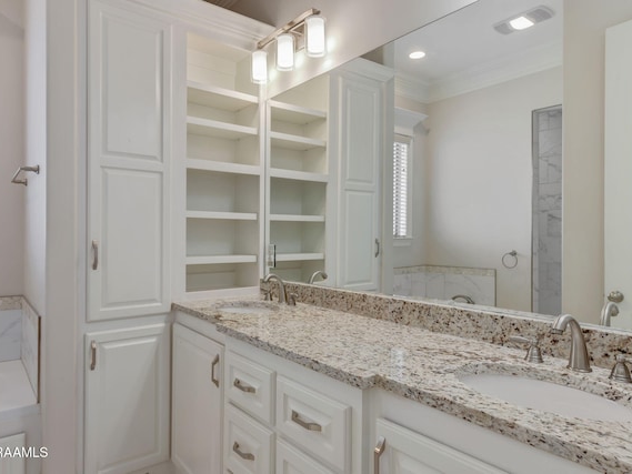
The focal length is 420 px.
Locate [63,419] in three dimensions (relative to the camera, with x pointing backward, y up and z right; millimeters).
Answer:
(-1828, -808, -1118)

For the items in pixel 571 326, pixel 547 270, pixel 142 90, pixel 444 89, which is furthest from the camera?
pixel 142 90

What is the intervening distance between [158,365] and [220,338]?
579 mm

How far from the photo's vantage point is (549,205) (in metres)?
1.32

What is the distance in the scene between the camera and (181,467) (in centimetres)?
199

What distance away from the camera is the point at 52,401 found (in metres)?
1.81

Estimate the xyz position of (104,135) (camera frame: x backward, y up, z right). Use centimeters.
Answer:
(-190, 46, -97)

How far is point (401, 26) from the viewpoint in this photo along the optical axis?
177 centimetres

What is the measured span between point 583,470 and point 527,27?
1.26m

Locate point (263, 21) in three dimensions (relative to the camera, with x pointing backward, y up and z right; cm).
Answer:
(-261, 134, -33)

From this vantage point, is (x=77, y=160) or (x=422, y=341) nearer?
(x=422, y=341)

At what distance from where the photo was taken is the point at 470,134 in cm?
153

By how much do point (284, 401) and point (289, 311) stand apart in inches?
27.7

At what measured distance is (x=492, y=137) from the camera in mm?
1468

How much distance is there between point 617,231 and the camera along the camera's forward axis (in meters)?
1.16

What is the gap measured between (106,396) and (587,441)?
191cm

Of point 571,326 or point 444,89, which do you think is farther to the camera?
point 444,89

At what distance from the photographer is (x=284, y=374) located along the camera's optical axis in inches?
51.5

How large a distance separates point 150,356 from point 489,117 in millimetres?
1831

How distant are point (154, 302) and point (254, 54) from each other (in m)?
1.44

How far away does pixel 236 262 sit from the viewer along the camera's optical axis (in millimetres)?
2421

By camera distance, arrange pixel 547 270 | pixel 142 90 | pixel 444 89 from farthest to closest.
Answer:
pixel 142 90
pixel 444 89
pixel 547 270

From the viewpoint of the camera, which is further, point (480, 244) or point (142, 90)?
point (142, 90)
